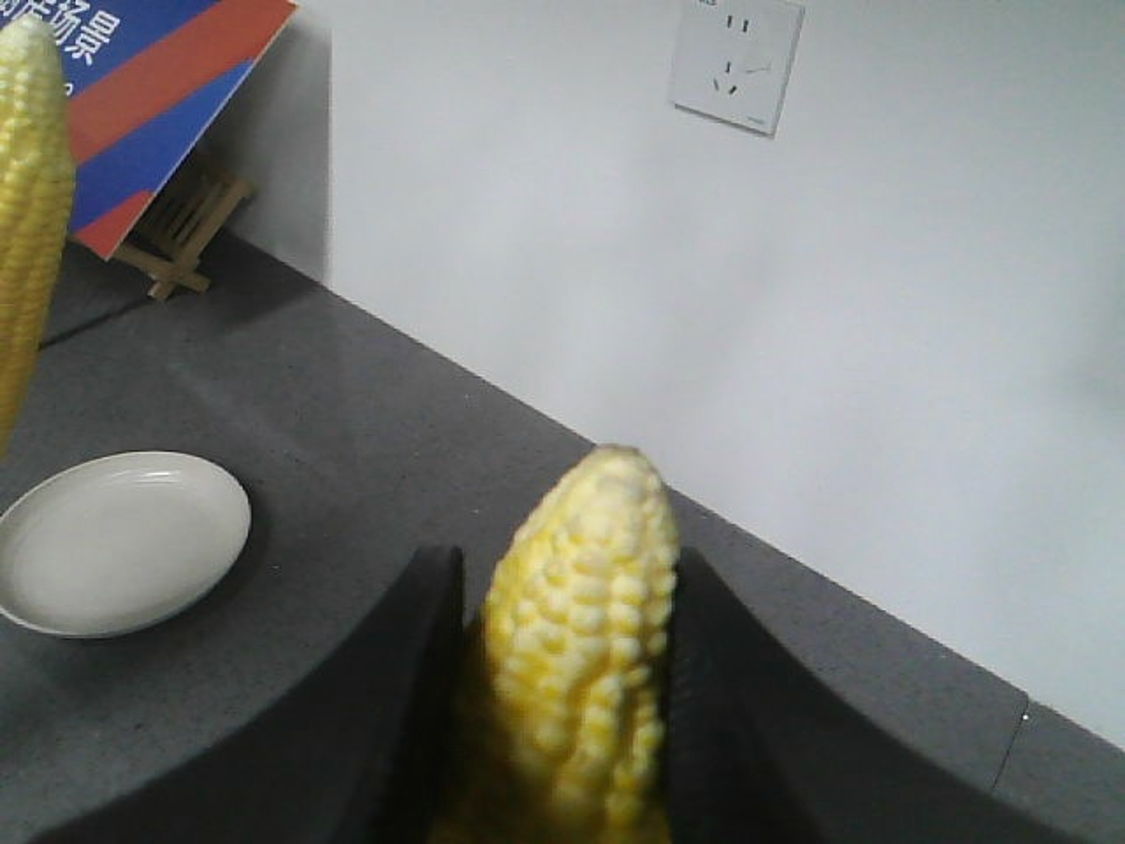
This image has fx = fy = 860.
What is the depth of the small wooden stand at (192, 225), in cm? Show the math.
Actual size ≈ 16.1 cm
Endpoints: (153, 280), (231, 174)
Size in the image = √((231 - 153)² + (280 - 174)²) = 132 px
Distance = focal length · actual size / size in the image = 860 · 16.1 / 132 = 104.9 cm
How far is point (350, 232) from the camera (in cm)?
97.7
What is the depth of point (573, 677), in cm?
9.0
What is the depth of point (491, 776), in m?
0.098
